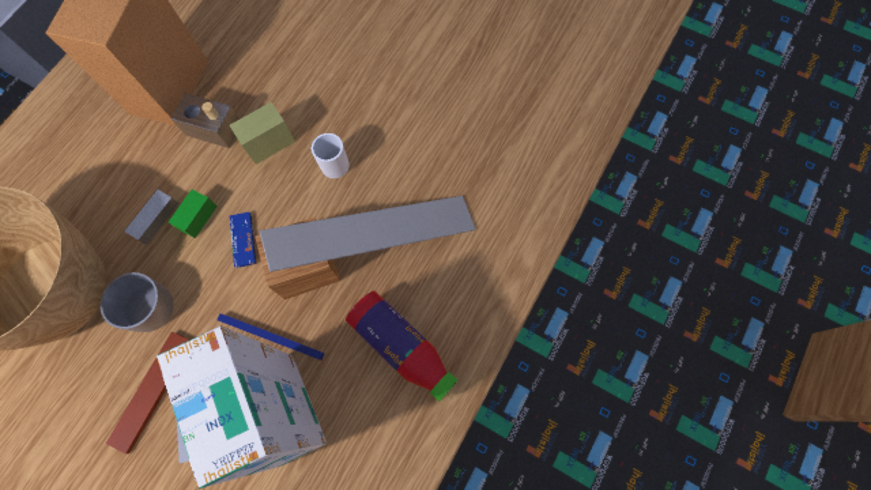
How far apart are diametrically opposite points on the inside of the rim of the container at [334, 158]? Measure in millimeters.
approx. 33 mm
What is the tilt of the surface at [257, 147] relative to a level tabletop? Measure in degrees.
approx. 90 degrees
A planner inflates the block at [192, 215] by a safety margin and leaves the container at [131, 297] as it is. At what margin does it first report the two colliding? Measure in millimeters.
approx. 64 mm
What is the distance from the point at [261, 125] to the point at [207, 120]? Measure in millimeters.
approx. 73 mm
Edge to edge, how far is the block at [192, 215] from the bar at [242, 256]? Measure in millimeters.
approx. 24 mm
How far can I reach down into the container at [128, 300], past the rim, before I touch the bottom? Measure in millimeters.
approx. 41 mm
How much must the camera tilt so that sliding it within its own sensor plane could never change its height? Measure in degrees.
approx. 18 degrees
